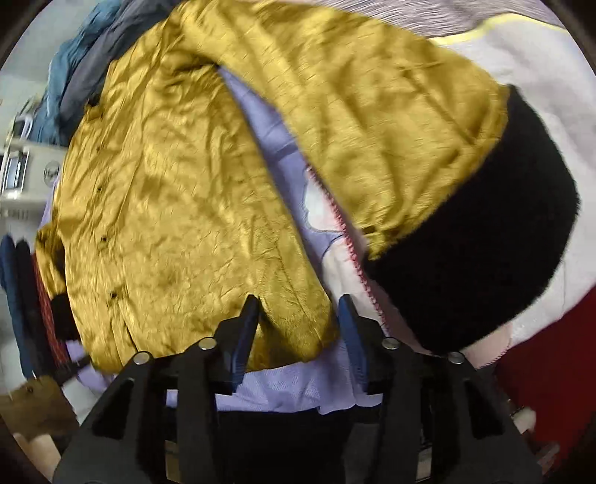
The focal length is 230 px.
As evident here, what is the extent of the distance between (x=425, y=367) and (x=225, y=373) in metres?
0.064

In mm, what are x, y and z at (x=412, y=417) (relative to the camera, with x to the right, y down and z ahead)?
(28, 43, 38)

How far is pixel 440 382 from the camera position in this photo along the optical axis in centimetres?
5.3

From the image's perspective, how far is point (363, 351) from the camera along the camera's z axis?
2.74 inches

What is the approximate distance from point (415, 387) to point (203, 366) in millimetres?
62

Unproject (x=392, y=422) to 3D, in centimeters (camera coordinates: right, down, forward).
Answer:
(2.3, 4.3, 3.8)

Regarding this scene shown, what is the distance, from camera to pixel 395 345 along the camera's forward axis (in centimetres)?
7.0

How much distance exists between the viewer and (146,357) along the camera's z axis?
0.192ft

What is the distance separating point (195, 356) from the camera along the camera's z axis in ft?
0.206

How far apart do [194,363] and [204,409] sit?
0.063ft

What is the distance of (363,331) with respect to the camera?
0.079 meters

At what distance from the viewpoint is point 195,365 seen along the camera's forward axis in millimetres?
58

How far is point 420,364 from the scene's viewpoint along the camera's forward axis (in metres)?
0.059

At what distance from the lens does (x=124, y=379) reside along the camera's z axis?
0.155 feet

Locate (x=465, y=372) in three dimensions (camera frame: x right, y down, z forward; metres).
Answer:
(0.056, 0.043, 0.051)
